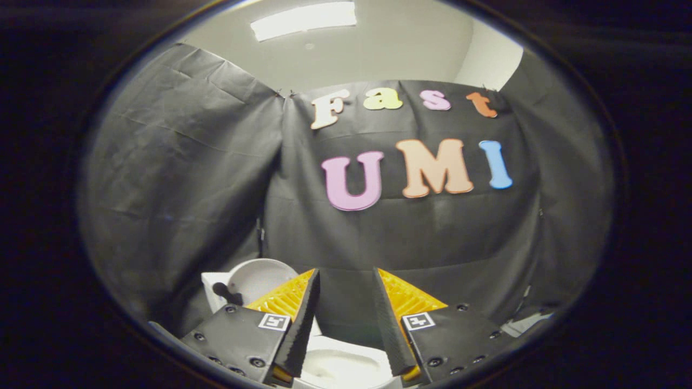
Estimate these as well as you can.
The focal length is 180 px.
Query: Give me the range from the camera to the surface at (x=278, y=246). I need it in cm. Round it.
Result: ~78 centimetres.
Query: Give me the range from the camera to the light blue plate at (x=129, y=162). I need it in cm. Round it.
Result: This image doesn't seem to have a light blue plate in it.
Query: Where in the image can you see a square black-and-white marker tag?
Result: (x=274, y=322)
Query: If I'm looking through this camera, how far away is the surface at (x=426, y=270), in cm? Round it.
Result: ~61 centimetres.
